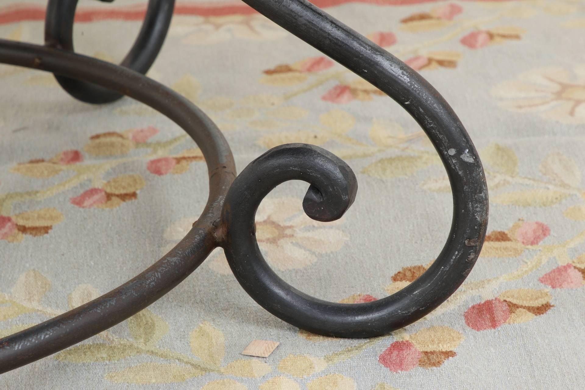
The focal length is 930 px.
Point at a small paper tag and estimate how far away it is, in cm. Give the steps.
Location: (260, 348)
Opposite edges: (241, 351), (279, 343)
Size in the image = sqrt((279 - 241)^2 + (351 - 343)^2) = 39 px
True size: about 2.5 cm
Distance = focal length * true size / size in the image = 930 * 2.5 / 39 = 59.6 cm
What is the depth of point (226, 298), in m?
0.640
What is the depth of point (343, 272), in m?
0.662
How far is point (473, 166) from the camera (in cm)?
55.1
